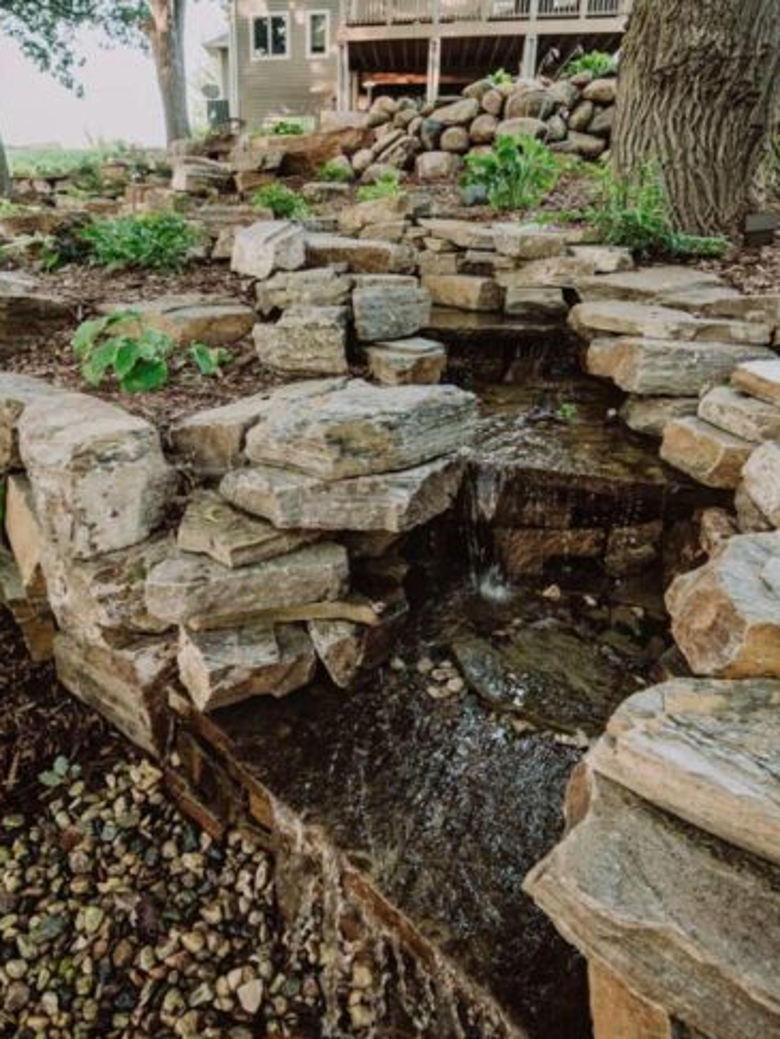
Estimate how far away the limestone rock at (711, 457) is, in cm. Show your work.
Edge pixels: (661, 432), (742, 473)
Actual size ≈ 36.7 cm
Size in pixels = sqrt((742 - 661)^2 + (473 - 432)^2) = 91 px
Focal length ≈ 650 px
Depth = focal length * actual size / size in pixels = 650 * 36.7 / 91 = 262.1 cm
